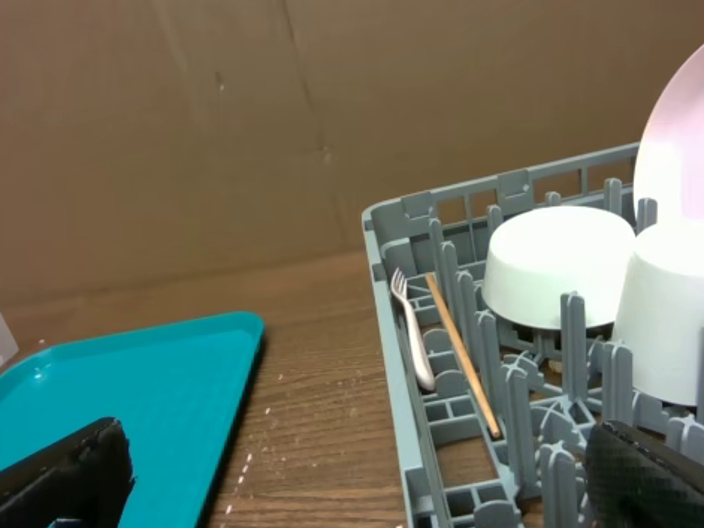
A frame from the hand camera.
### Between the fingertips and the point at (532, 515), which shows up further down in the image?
The point at (532, 515) is further down in the image.

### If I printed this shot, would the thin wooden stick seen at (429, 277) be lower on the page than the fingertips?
No.

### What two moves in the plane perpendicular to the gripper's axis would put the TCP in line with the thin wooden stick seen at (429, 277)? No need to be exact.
Go 7cm right and 14cm down.

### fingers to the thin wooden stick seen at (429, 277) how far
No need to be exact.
Close to 40cm.

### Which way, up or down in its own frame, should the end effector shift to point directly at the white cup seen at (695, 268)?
It's down.

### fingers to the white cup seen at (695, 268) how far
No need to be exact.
Close to 23cm.

